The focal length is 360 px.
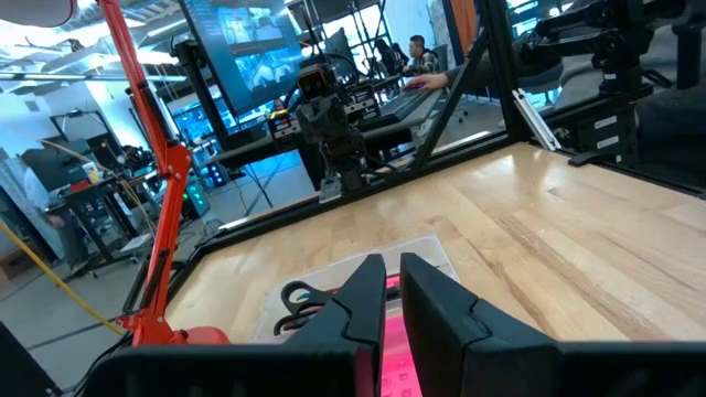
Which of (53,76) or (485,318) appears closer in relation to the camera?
(485,318)

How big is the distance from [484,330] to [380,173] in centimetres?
72.0

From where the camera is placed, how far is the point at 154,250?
1.365 ft

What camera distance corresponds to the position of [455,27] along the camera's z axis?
14.797 ft

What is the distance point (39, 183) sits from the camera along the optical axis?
3787 millimetres

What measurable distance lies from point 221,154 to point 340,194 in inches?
26.42

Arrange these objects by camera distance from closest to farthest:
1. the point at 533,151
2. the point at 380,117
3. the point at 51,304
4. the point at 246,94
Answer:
the point at 533,151, the point at 380,117, the point at 246,94, the point at 51,304

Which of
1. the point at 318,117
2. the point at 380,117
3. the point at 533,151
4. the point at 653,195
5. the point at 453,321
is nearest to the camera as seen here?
the point at 453,321

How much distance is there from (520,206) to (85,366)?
110.68 inches

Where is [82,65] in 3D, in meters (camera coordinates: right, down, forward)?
(-3.483, -1.736, 4.493)

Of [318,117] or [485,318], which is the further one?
[318,117]

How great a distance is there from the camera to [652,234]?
35.0 centimetres

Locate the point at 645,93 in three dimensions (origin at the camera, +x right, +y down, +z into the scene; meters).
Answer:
(0.584, -0.219, 0.711)

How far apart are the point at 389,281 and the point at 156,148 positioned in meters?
0.341

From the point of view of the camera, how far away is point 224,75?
1.156m

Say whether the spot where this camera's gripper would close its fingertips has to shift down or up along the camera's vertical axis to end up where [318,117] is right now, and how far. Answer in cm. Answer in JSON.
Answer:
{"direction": "up", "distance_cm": 14.8}

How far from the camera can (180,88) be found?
420.8 cm

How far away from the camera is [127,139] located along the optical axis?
484.6 cm

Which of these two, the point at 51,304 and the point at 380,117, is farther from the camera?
the point at 51,304

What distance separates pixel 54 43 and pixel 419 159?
5486 mm

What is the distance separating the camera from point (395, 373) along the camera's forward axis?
300 millimetres

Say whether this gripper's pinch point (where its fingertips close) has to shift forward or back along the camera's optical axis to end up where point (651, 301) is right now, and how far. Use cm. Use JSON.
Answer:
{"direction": "forward", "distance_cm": 17.3}

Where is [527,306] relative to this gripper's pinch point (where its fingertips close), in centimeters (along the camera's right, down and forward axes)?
(14.7, 7.6, 21.5)

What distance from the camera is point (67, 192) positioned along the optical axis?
3747 mm

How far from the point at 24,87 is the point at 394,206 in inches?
219.30

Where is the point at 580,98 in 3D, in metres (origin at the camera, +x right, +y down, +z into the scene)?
(0.500, -0.230, 0.786)

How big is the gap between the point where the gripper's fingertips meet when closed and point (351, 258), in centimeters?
38.9
